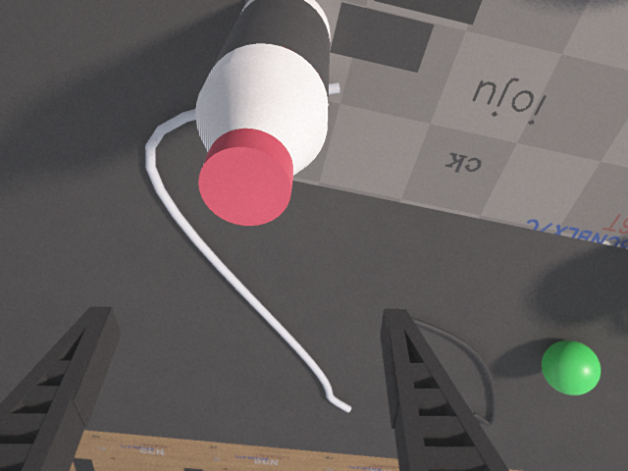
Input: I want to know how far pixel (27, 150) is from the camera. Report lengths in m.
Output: 0.348
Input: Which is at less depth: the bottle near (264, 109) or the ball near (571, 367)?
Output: bottle
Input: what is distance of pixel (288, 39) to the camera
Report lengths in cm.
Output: 21.6
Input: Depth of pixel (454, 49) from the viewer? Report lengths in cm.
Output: 29.8
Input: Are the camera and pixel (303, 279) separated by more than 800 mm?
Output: no
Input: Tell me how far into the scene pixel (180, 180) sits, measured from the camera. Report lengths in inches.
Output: 14.1
